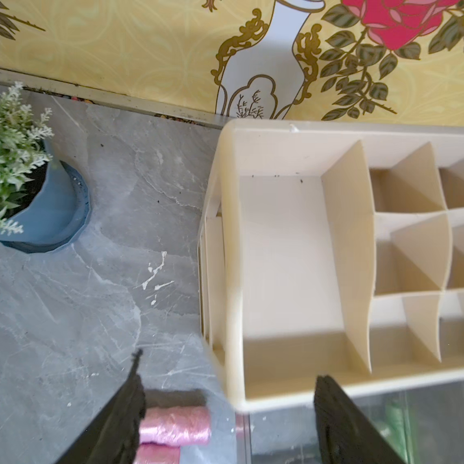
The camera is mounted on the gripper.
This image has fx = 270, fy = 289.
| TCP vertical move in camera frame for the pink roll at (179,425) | Down. |
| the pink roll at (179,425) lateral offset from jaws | 2.3 inches to the left. |
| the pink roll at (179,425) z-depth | 13.5 inches. |
